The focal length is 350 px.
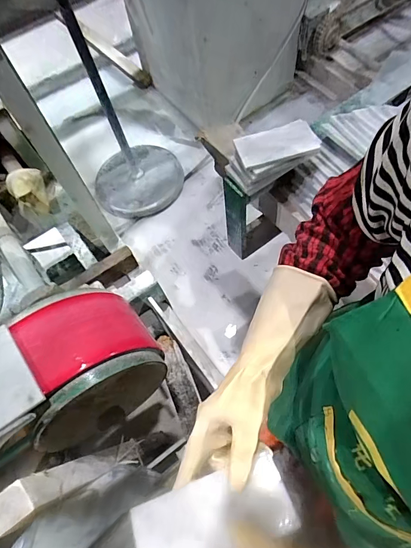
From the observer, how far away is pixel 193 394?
869 mm

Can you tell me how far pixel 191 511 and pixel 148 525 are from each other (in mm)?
43

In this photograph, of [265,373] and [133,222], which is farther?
[133,222]

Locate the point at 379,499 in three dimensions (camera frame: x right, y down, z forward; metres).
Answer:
(0.161, 0.210, 0.293)

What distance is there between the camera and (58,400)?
1.783ft

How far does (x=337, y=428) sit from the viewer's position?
331mm

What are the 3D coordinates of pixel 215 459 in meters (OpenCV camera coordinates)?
(0.011, 0.195, 0.349)

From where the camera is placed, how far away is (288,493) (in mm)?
323

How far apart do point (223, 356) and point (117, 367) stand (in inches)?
30.02

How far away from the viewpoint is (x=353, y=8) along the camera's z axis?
1.716 m

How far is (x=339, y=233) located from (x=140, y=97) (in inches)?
72.39

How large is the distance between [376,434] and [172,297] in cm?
122.7

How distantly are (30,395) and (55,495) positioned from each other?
0.161 meters

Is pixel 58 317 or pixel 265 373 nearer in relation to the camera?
pixel 265 373

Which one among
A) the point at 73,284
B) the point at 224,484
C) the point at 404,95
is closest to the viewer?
the point at 224,484

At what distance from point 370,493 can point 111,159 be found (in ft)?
5.673

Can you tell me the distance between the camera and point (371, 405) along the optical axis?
9.16 inches

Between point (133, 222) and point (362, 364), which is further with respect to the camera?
point (133, 222)

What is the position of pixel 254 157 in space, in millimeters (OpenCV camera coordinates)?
(94, -213, 672)

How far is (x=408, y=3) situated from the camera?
1888 millimetres

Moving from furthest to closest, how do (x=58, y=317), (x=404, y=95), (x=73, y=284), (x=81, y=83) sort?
(x=81, y=83)
(x=73, y=284)
(x=404, y=95)
(x=58, y=317)

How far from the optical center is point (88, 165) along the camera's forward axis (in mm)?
1870

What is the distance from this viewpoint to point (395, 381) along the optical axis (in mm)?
213
